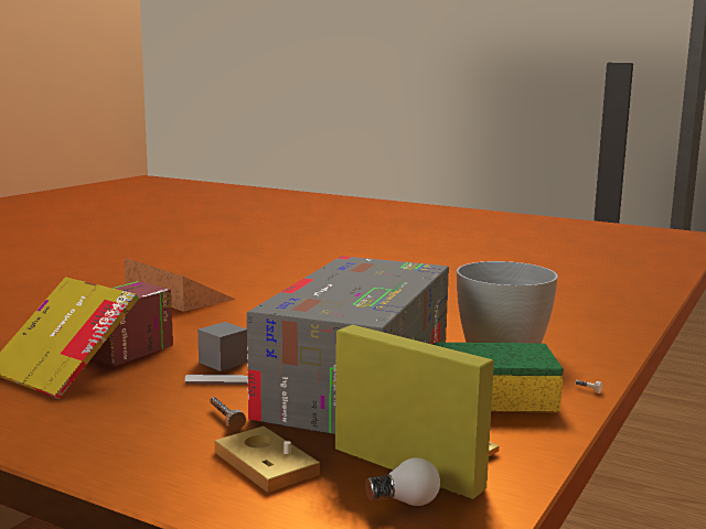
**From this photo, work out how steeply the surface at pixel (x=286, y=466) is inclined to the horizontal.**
1°.

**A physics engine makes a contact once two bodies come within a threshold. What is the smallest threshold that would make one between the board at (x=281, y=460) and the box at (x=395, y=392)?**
1.2 inches.

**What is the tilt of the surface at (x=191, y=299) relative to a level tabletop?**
90°.

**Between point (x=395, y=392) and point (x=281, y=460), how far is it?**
3.4 inches.

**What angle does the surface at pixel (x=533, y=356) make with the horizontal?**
0°.

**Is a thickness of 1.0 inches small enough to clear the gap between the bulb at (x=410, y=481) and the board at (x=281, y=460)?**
Yes.

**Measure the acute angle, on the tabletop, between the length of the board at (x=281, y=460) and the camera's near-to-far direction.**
38°.

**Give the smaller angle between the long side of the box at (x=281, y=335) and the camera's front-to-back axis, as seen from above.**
20°.

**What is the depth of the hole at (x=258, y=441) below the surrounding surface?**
0.2 inches.

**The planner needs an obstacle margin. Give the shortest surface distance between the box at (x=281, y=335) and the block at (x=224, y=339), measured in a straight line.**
2.2 inches.

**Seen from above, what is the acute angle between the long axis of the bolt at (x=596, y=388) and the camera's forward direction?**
53°.

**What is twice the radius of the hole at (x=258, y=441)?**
0.8 inches.

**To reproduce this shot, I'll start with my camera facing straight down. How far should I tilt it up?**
76°.

